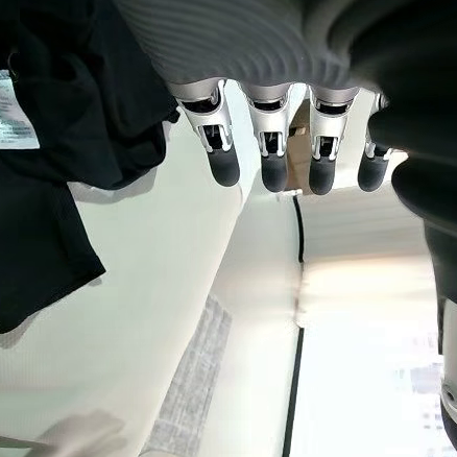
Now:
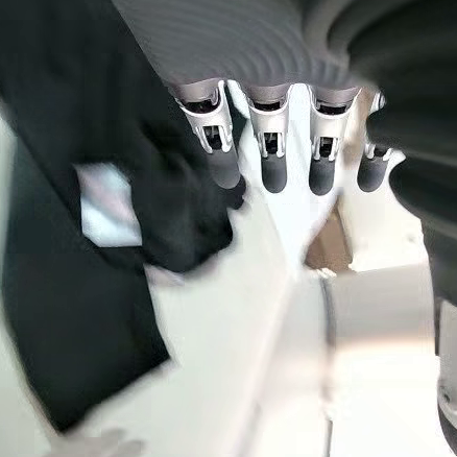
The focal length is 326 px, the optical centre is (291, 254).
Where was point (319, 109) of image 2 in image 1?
on the gripper
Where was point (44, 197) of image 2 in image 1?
out of view
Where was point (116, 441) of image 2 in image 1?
[57, 347]
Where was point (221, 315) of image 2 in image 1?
[164, 231]
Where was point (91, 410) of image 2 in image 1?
[23, 319]
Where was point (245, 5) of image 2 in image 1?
on the gripper
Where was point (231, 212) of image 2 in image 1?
[166, 120]
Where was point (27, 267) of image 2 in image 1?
out of view
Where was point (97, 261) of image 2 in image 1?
[0, 171]
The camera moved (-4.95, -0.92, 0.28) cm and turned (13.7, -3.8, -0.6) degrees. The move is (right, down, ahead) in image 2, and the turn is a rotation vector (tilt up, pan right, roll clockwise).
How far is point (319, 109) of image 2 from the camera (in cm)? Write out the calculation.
Same point in image 1: it moves with the camera, so can't triangulate
Estimated depth ≈ 13.9 cm
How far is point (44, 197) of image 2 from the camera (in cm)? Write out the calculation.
Same point in image 1: out of view, so can't triangulate
Estimated depth ≈ 26.7 cm
